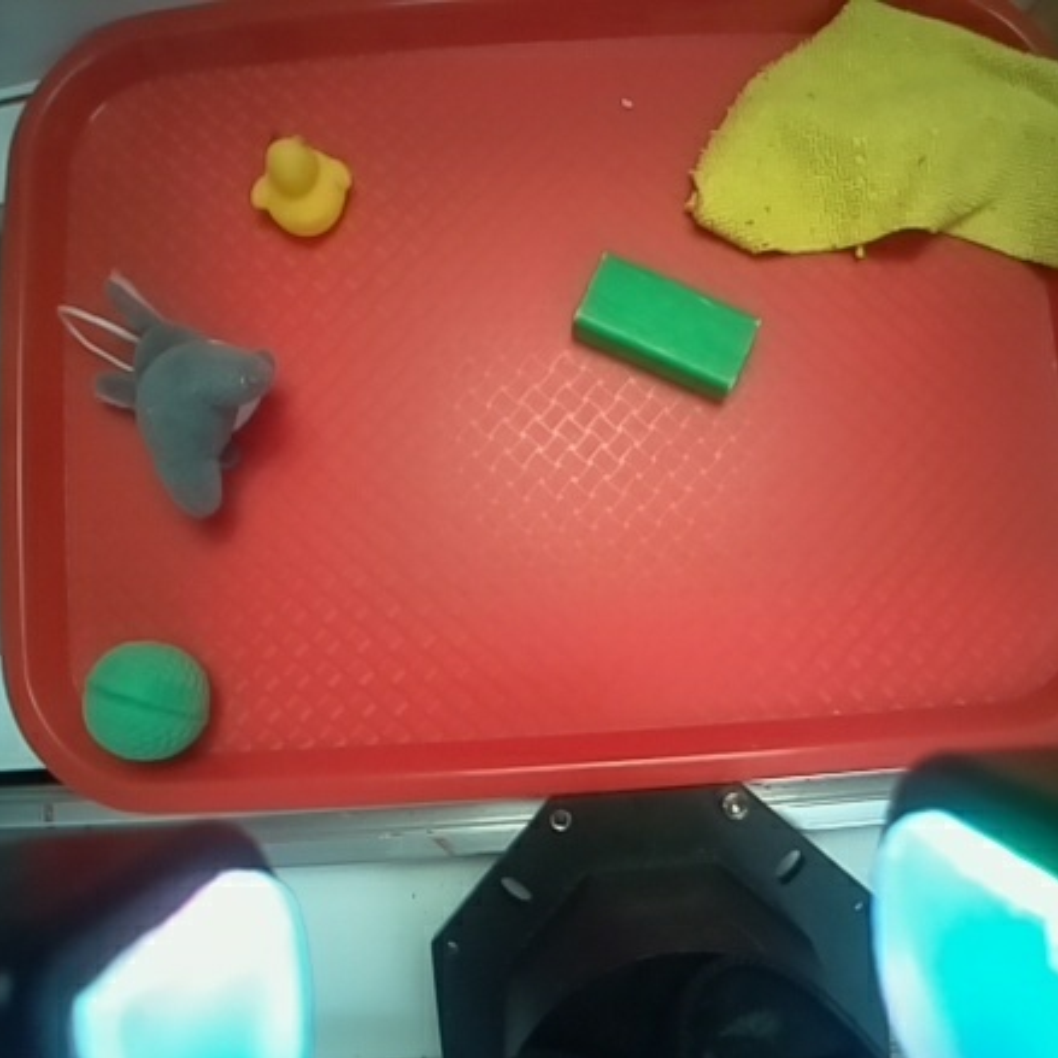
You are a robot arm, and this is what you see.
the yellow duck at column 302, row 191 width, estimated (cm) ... 3
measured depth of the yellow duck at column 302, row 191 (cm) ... 27
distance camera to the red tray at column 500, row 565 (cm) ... 28
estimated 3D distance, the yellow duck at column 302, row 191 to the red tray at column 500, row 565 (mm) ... 150
